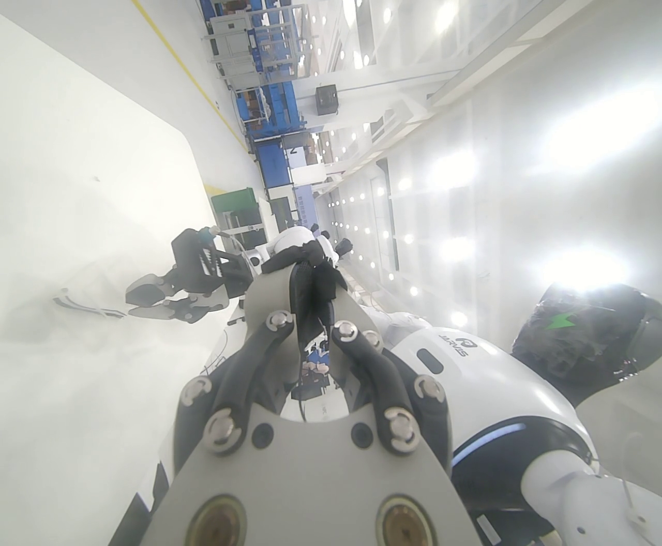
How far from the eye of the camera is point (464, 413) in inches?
13.78

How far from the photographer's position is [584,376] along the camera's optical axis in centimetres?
41.6

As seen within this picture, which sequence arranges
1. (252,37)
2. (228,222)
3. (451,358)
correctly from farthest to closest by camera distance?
1. (252,37)
2. (228,222)
3. (451,358)

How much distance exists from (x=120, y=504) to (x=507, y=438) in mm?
517

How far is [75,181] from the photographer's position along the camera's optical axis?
32.4 centimetres

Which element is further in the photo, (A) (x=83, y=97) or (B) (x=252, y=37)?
(B) (x=252, y=37)

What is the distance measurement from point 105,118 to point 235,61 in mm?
4945

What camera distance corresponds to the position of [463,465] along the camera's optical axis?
343 mm

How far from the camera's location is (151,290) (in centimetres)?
30.9

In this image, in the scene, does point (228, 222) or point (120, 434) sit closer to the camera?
point (120, 434)

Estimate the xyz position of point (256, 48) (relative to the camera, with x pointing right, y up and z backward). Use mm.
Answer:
(-1055, 3770, -3915)

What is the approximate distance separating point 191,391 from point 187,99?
3.396m

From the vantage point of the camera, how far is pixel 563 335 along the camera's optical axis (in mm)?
443

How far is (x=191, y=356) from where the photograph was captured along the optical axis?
19.79 inches

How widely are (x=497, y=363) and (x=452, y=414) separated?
5.17 inches

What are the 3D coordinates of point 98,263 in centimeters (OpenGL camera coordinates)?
(-31.8, 1.1, -33.4)

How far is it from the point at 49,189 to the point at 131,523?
0.434m

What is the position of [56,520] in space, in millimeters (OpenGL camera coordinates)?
(-253, -241, -223)

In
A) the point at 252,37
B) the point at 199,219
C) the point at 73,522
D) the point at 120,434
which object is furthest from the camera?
the point at 252,37

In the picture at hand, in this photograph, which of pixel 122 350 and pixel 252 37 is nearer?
pixel 122 350

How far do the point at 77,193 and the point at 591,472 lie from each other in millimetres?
806

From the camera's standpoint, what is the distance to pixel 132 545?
288mm

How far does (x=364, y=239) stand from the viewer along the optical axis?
6820mm
